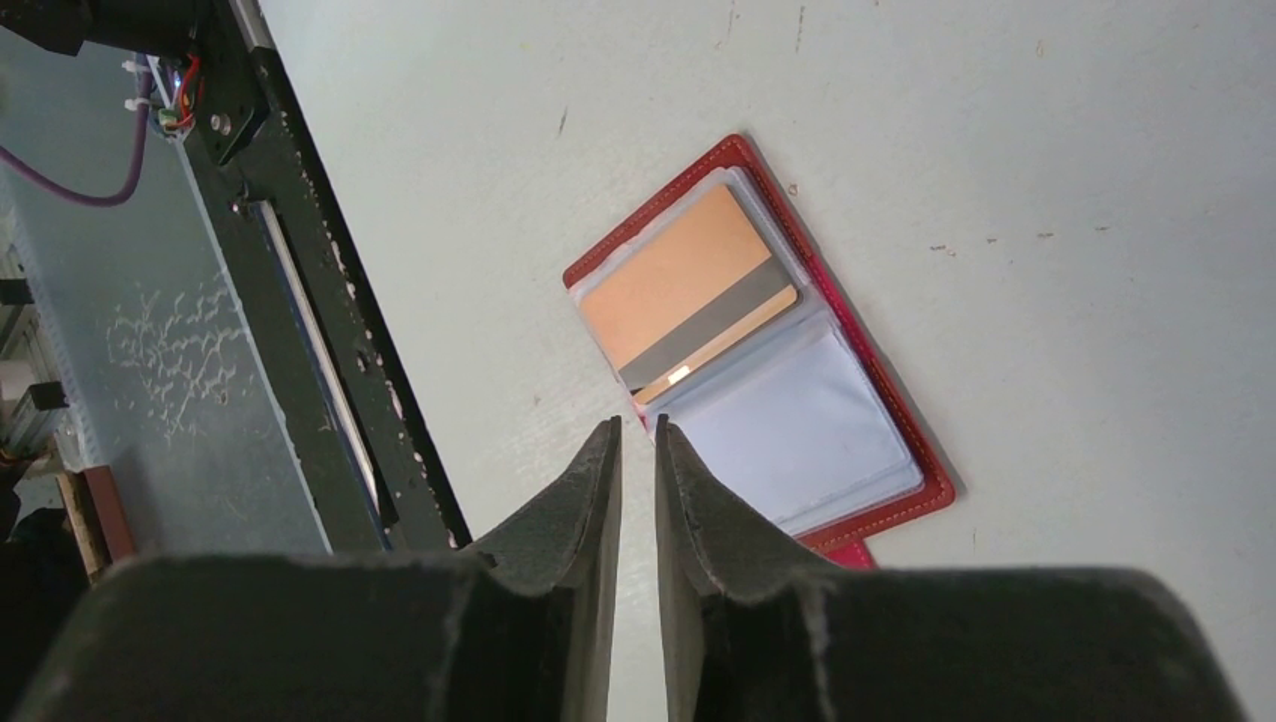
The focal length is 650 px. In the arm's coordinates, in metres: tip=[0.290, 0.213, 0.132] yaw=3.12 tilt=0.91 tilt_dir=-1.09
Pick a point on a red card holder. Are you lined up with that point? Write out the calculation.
Red card holder: pixel (733, 154)
Spot straight below the gripper: (794, 375)
Gap right in the image ≈ -0.029 m
Gap up in the image ≈ 0.084 m
Image right, in the arm's axes = (cos(yaw), sin(yaw)) = (cos(3.12), sin(3.12)) = (-1.000, 0.022)
Image up, in the arm's axes = (-sin(yaw), cos(yaw)) = (-0.022, -1.000)
Move = gap right · image right + gap up · image up = -0.029 · (-1.000, 0.022) + 0.084 · (-0.022, -1.000) = (0.027, -0.085) m
Target = tip + move = (0.290, 0.213) + (0.027, -0.085) = (0.317, 0.128) m
Length of the move = √(0.027² + (-0.085)²) = 0.089 m
Lined up (within 0.02 m)? 0.089 ≥ 0.02, so no
